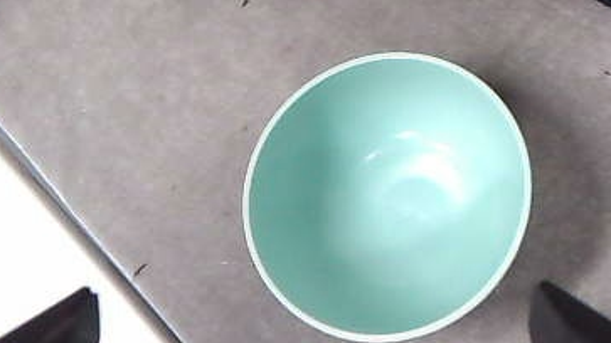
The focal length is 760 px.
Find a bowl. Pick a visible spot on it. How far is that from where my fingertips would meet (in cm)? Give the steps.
Where the fingertips would meet: pixel (320, 309), depth ≈ 12.3 cm
Bowl: pixel (387, 195), depth ≈ 35.7 cm
Ahead = object depth - fingertip depth = 35.7 - 12.3 = 23.4 cm
Right of the fingertips ≈ 3.4 cm
Down from the fingertips ≈ 0.3 cm
Distance = sqrt(ahead^2 + right^2 + down^2) = sqrt(23.4^2 + 3.4^2 + 0.3^2) = 23.6 cm
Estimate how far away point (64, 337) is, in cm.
10.7
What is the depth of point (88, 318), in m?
0.12
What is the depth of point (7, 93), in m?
0.47
